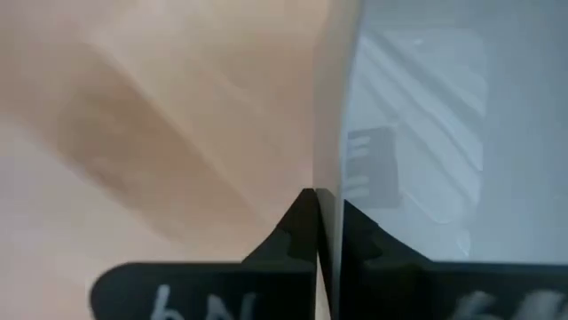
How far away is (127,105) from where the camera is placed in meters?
0.145

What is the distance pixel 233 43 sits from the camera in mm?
161

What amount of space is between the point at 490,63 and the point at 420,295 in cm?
24.2

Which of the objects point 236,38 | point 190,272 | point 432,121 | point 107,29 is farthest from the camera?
point 432,121

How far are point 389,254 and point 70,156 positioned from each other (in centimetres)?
15.1

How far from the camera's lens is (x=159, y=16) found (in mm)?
140

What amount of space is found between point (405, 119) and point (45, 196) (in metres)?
0.222

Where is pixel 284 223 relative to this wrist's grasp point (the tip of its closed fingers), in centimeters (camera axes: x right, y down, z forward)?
(-1.1, -0.2, -3.2)

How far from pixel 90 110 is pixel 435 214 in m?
0.243

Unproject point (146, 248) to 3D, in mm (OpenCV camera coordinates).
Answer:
(-83, 52, 170)

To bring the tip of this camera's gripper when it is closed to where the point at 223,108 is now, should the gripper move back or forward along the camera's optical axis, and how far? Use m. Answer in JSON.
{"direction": "forward", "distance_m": 0.059}

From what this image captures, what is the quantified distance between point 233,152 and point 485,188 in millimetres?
207

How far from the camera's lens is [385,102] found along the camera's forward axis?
0.673 ft

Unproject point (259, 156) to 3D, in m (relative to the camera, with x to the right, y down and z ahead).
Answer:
(-0.017, -0.003, 0.188)

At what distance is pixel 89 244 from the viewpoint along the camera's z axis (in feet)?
0.505

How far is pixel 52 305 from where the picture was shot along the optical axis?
0.505 feet

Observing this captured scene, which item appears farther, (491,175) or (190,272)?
(491,175)

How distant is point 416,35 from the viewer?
200 millimetres

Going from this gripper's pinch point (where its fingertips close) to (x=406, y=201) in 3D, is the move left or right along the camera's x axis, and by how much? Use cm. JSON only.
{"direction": "right", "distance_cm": 8.4}

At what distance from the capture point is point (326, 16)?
0.600 ft

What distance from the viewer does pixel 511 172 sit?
0.236 m

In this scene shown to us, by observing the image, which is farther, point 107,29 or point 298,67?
point 298,67

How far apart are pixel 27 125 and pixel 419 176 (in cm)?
24.0

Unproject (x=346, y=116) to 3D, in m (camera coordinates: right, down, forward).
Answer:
(0.043, -0.031, 0.204)

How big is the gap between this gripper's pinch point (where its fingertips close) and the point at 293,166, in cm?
9.6

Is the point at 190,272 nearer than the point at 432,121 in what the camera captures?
Yes

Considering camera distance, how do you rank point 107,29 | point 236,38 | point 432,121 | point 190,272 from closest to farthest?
1. point 190,272
2. point 107,29
3. point 236,38
4. point 432,121
